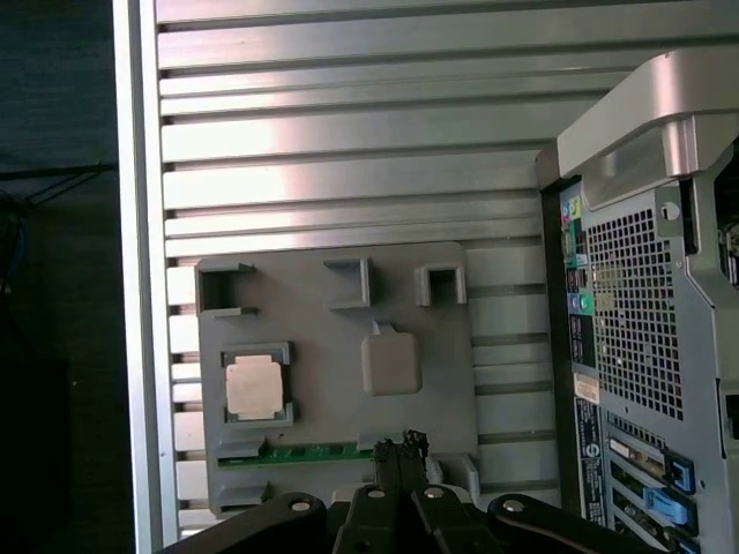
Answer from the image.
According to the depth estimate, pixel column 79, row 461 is 1211 mm from the camera.
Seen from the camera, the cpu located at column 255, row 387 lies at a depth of 352 mm.
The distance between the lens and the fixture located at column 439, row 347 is 367 mm.
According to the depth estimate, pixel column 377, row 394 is 228 mm from the camera.
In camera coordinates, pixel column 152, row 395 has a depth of 379 mm.
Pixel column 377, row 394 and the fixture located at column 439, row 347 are 148 mm apart.
